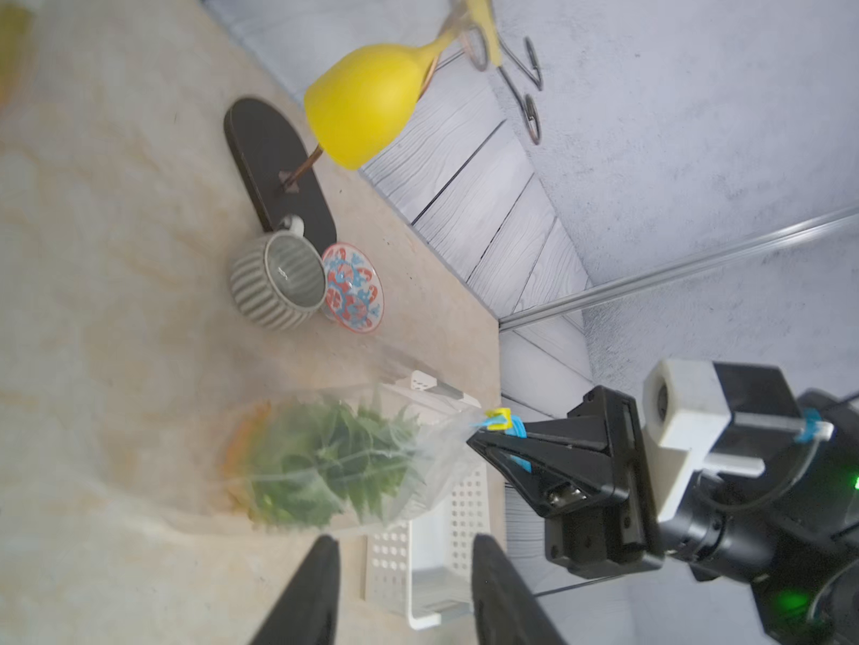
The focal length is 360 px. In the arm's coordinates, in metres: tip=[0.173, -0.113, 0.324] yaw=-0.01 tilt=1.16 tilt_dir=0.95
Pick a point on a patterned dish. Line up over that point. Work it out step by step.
Patterned dish: pixel (352, 305)
Where the gripper would land: (70, 515)
Gap right in the image ≈ 0.245 m
Gap up in the image ≈ 0.248 m
Image right, in the arm's axes = (cos(yaw), sin(yaw)) = (cos(-0.01), sin(-0.01)) = (1.000, -0.010)
Image up, in the arm's axes = (-sin(yaw), cos(yaw)) = (0.010, 1.000)
Move = gap right × image right + gap up × image up = 0.245 × (1.000, -0.010) + 0.248 × (0.010, 1.000) = (0.247, 0.246) m
Target = tip + move = (0.173, -0.113) + (0.247, 0.246) = (0.420, 0.133) m
Distance to move = √(0.247² + 0.246²) = 0.349 m
Lined up before moving (within 0.02 m)? 0.349 ≥ 0.02, so no
